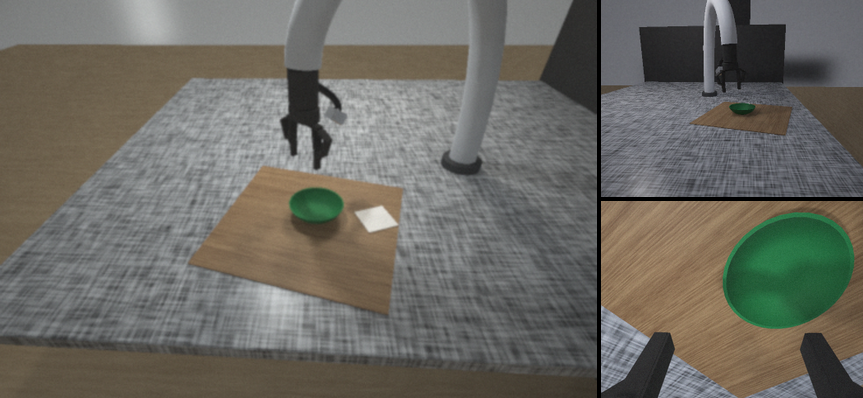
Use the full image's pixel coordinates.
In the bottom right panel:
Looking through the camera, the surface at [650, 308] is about 7.8 inches away.
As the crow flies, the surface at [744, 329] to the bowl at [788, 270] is 3.6 inches.
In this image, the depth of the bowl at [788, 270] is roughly 6.8 inches.
